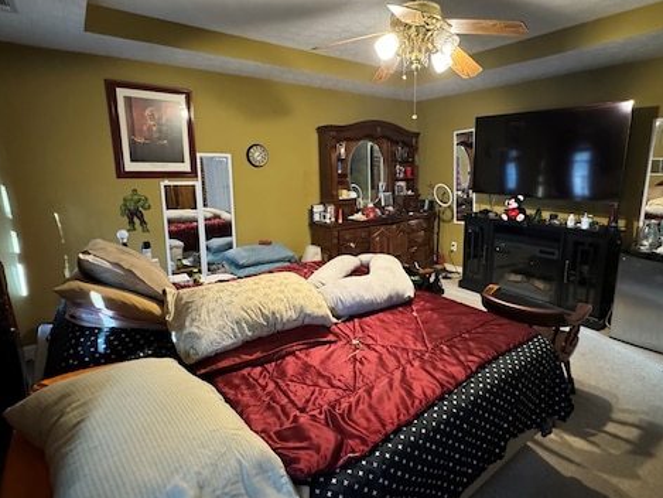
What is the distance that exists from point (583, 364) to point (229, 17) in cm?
386

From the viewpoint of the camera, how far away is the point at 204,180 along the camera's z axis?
12.1 feet

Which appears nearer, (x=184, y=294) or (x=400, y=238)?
(x=184, y=294)

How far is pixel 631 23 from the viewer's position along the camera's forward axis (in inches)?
100

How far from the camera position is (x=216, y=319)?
1.63 meters

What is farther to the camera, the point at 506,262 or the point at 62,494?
the point at 506,262

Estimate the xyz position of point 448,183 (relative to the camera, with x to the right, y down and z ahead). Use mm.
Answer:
(1626, -908, 4902)

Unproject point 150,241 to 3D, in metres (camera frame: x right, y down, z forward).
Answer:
(-1.66, -0.08, 3.55)

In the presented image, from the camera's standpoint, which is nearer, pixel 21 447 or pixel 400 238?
pixel 21 447

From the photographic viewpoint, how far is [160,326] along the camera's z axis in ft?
5.88

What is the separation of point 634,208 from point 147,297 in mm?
4072

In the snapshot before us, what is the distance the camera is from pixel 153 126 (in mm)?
3396

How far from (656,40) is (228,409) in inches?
149

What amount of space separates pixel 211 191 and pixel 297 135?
1.16 meters

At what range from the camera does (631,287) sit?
2.92 meters

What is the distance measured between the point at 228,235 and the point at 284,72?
1.75 metres

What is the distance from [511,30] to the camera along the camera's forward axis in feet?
6.94

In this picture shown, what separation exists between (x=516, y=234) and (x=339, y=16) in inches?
111

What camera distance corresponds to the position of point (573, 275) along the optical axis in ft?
11.4

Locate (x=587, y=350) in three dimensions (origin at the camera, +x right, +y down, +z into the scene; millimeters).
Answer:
(2139, 840, 2924)

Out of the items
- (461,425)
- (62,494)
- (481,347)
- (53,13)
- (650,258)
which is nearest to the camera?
(62,494)

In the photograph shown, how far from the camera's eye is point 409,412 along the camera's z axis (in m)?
1.29

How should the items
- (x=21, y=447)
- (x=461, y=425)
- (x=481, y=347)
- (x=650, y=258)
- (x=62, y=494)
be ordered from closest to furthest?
(x=62, y=494) → (x=21, y=447) → (x=461, y=425) → (x=481, y=347) → (x=650, y=258)
